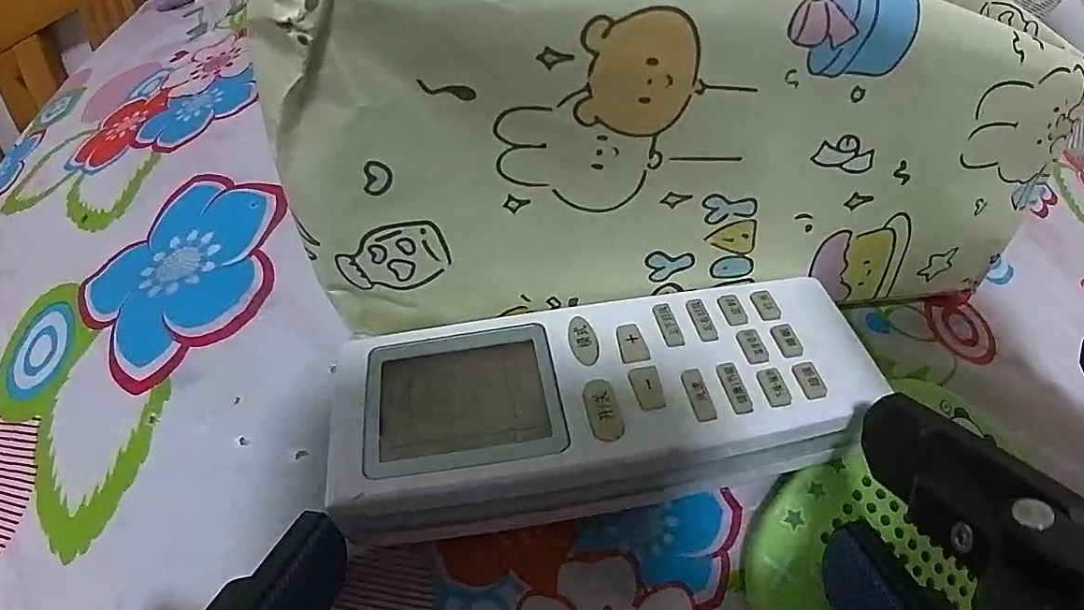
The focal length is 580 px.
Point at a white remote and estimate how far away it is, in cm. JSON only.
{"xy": [594, 402], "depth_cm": 11.0}
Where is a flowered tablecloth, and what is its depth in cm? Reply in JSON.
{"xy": [106, 448], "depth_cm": 11.9}
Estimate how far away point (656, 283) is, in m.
0.132
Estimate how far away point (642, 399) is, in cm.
11.1
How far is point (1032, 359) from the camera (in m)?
0.157
